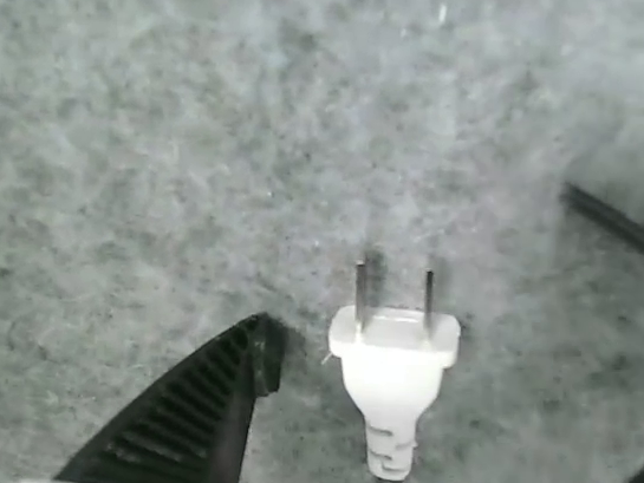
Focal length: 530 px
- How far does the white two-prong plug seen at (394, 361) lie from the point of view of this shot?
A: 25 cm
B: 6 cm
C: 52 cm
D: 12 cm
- D
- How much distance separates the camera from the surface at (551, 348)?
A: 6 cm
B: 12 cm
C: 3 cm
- B
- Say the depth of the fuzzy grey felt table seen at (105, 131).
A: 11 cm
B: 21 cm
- A
